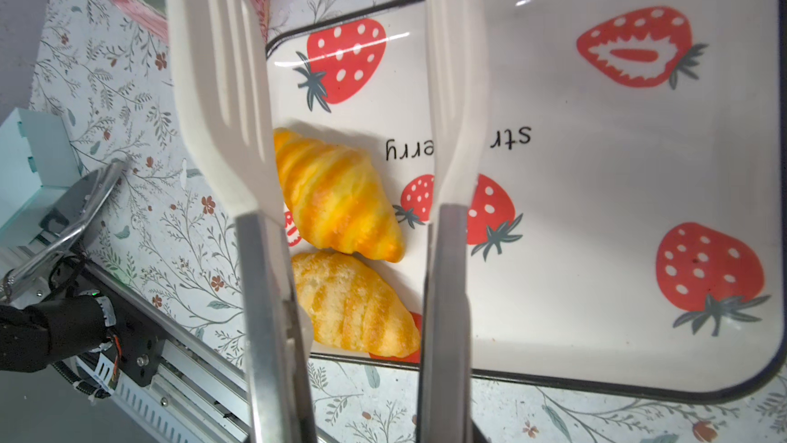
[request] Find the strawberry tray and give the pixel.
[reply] [593, 205]
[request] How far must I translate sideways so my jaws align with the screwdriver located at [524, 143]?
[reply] not in this picture
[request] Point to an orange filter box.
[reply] no orange filter box in view
